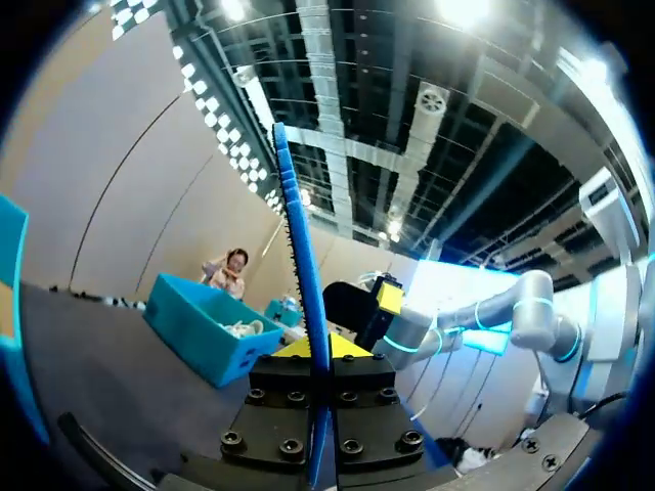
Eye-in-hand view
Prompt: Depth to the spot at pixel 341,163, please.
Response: Roughly 579.2 centimetres.

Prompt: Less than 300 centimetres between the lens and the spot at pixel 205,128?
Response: Yep.

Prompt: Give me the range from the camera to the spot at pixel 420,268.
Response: Estimated at 186.7 centimetres.

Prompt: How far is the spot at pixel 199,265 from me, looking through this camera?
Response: Around 220.9 centimetres.

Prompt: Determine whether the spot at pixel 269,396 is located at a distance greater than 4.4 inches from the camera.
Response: Nope.

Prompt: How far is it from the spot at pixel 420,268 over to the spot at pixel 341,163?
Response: Around 475.4 centimetres, point to point.

